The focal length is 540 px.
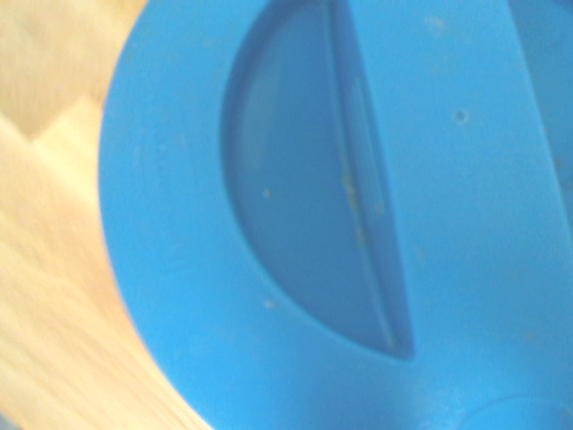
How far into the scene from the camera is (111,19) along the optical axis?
0.373 m

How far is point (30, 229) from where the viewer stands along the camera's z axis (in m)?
0.379

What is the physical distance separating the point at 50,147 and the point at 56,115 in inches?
0.88

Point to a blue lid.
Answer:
(357, 225)

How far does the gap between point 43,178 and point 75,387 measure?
0.498ft

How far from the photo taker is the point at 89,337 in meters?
0.393

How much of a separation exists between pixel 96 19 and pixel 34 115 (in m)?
0.077

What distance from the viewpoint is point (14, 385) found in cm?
39.1

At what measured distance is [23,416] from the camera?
0.394 metres

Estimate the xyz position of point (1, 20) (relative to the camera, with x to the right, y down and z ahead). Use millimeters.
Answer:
(-189, -125, 361)

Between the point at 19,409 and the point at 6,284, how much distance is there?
0.093 m

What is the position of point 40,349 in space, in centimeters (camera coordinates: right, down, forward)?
(-17.5, 9.9, 38.9)

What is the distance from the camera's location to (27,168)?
0.374m

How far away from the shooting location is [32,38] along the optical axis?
1.198ft

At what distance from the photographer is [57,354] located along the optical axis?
0.391 metres
